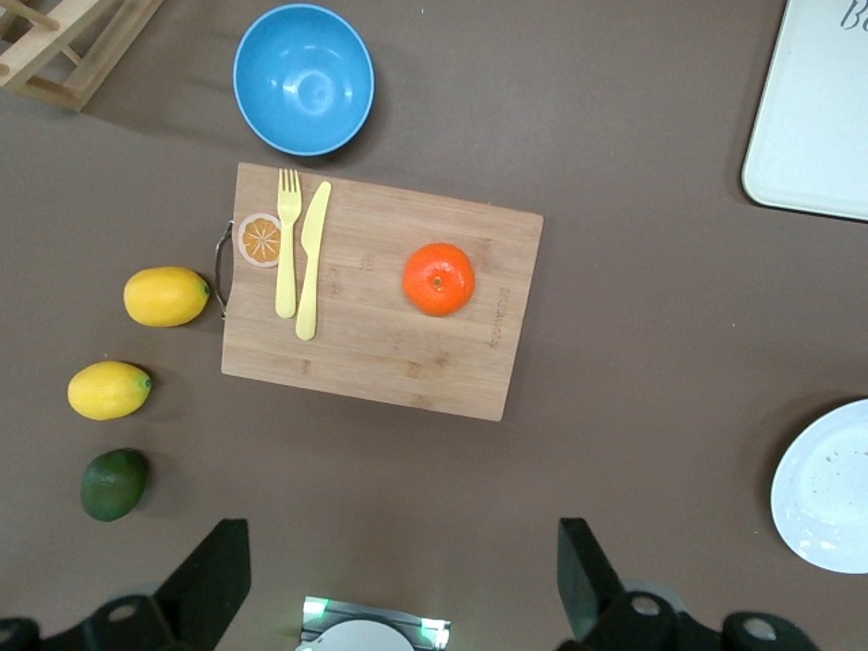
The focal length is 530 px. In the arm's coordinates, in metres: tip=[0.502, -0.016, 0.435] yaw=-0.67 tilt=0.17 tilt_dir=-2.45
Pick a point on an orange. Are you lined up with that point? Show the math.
Orange: at (438, 271)
Spot straight below the gripper: (440, 299)
Error right in the image ≈ -0.002 m
Error up in the image ≈ 0.028 m
Image right, in the arm's axes = (cos(yaw), sin(yaw)) = (cos(-0.67), sin(-0.67)) = (0.784, -0.621)
Image up, in the arm's axes = (-sin(yaw), cos(yaw)) = (0.621, 0.784)
Move = error right × image right + error up × image up = -0.002 × (0.784, -0.621) + 0.028 × (0.621, 0.784) = (0.016, 0.023) m
Target = tip + move = (0.502, -0.016) + (0.016, 0.023) = (0.518, 0.007) m
Length of the move = √(0.016² + 0.023²) = 0.028 m
Lined up (within 0.02 m)? 0.028 ≥ 0.02, so no
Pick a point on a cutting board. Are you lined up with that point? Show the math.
Cutting board: at (381, 351)
Spot straight below the gripper: (440, 299)
Error right in the image ≈ -0.069 m
Error up in the image ≈ -0.069 m
Image right, in the arm's axes = (cos(yaw), sin(yaw)) = (cos(-0.67), sin(-0.67)) = (0.784, -0.621)
Image up, in the arm's axes = (-sin(yaw), cos(yaw)) = (0.621, 0.784)
Move = error right × image right + error up × image up = -0.069 × (0.784, -0.621) + (-0.069) × (0.621, 0.784) = (-0.097, -0.011) m
Target = tip + move = (0.502, -0.016) + (-0.097, -0.011) = (0.405, -0.027) m
Length of the move = √((-0.097)² + (-0.011)²) = 0.098 m
Lined up (within 0.02 m)? 0.098 ≥ 0.02, so no
